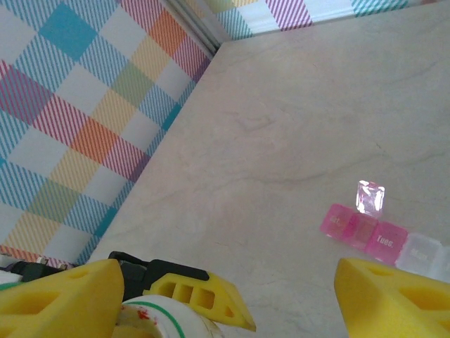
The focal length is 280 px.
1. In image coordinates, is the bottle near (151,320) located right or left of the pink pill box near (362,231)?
Left
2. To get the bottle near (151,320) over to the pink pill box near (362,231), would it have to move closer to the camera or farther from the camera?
Farther
